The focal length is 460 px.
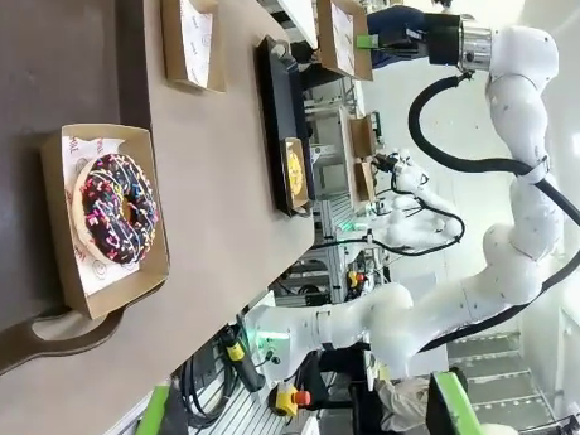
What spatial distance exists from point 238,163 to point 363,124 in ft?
7.04

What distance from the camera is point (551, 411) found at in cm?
378.5

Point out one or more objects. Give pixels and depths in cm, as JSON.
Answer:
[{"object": "sprinkled chocolate donut", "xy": [116, 208], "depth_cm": 35.0}]

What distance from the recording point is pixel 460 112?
4.83 meters

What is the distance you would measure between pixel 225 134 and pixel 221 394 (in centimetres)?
52.3

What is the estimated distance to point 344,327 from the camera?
108.9 centimetres

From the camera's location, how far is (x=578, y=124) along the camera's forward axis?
3043 mm

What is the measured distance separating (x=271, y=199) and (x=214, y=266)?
12.96 inches

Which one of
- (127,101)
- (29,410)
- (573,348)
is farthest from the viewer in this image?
(573,348)

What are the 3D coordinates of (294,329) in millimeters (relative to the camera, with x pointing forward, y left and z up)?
(1096, -9, -274)

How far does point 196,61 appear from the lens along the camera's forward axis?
618 mm

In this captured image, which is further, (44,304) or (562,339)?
(562,339)

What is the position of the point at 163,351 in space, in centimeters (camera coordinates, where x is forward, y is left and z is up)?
(46.8, 13.9, -14.3)

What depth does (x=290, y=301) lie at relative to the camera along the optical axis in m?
2.67

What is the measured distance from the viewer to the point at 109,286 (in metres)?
0.36

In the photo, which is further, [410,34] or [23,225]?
[410,34]

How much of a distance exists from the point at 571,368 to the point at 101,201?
4269 mm

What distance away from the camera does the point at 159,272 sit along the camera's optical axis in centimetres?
42.7
